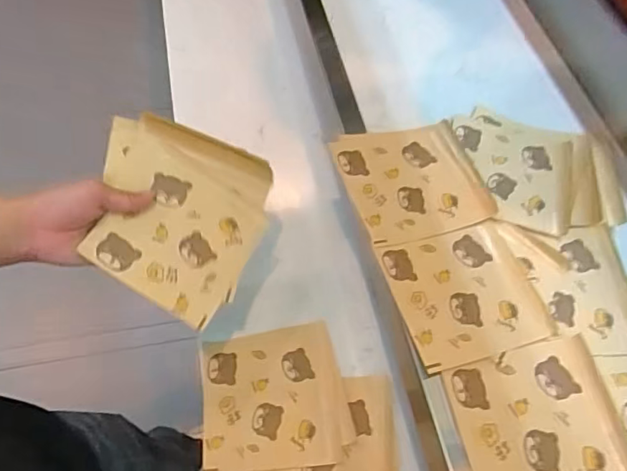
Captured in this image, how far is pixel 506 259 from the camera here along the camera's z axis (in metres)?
0.551

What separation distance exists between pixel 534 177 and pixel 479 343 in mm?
225

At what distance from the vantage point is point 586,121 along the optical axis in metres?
0.668

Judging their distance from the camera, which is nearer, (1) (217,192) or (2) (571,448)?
(2) (571,448)

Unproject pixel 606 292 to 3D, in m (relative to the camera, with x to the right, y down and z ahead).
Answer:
(0.294, 0.057, 0.537)

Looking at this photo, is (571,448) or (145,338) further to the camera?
(145,338)

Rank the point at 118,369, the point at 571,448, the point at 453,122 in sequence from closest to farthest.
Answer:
the point at 571,448 → the point at 453,122 → the point at 118,369

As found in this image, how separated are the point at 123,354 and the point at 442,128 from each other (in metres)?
1.107

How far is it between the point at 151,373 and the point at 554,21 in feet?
3.899

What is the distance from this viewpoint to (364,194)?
570mm

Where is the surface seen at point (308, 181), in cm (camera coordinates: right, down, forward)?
(-0.7, -7.8, 76.8)

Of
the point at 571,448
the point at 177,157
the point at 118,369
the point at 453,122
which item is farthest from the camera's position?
the point at 118,369

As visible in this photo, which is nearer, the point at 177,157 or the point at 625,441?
the point at 625,441

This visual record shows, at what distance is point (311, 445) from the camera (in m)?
0.553

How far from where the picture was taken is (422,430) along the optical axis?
57.6 centimetres

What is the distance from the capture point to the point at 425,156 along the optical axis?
0.621 metres

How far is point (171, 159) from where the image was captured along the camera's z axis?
54.4cm

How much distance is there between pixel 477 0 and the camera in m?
0.776

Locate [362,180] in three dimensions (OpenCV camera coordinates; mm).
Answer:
(53, -60, 581)

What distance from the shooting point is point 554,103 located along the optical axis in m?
0.685

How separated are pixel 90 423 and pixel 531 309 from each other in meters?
0.499

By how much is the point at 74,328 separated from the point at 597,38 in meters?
1.352

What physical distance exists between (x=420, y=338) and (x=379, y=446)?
0.148 metres
